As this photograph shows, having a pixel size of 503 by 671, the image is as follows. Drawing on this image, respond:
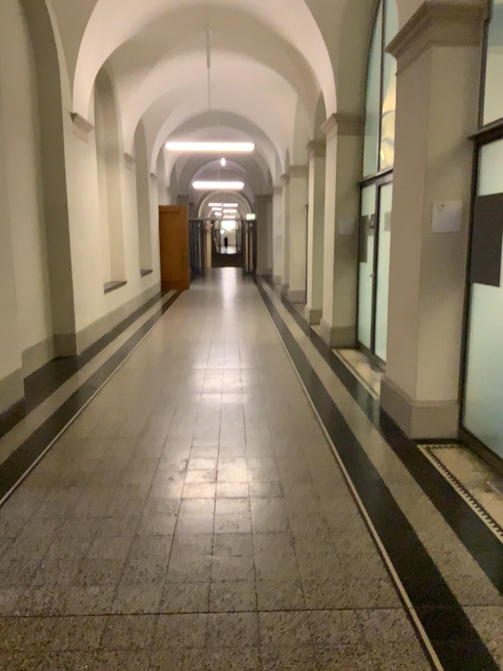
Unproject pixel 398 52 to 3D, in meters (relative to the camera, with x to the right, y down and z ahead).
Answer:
(1.05, -2.02, 4.02)

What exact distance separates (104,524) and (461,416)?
2.79m

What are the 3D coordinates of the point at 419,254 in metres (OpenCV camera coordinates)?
(1.21, -0.58, 4.06)

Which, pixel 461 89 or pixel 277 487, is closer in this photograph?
pixel 277 487

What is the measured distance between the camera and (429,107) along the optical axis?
12.7 feet

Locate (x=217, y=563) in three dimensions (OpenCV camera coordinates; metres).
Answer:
(-0.16, 1.07, 2.60)

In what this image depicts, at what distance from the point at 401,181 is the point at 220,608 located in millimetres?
3151

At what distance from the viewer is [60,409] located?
194 inches

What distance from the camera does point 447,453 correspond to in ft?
12.8

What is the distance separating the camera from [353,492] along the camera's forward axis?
332cm

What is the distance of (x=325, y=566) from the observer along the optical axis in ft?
8.48

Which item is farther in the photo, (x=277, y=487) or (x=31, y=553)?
(x=277, y=487)

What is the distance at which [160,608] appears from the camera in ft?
7.53

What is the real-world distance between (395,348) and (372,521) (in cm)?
173

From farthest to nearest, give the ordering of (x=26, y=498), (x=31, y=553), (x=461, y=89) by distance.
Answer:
(x=461, y=89) > (x=26, y=498) > (x=31, y=553)

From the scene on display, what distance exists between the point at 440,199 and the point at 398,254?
481mm

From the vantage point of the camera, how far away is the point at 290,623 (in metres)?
2.21

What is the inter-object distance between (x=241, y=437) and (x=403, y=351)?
1407 mm

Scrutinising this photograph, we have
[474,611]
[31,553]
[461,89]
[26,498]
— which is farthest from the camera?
[461,89]

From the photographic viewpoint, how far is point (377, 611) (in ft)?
7.48

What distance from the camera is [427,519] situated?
299cm

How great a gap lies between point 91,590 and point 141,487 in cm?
98
